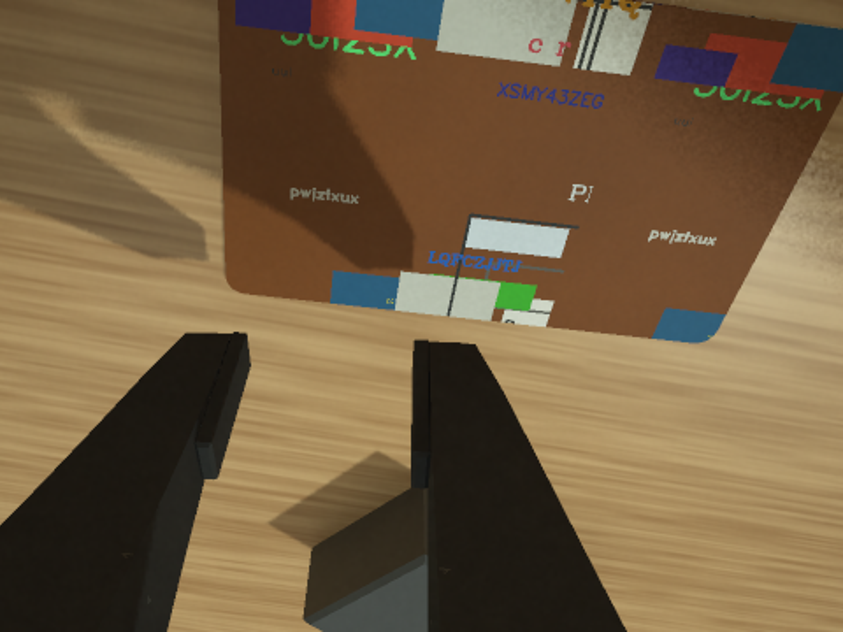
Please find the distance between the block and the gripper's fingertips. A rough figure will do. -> 60 mm
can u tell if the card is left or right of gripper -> Right
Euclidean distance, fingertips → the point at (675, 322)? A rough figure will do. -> 61 mm
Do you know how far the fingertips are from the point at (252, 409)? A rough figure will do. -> 40 mm
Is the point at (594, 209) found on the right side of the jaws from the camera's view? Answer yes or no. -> Yes
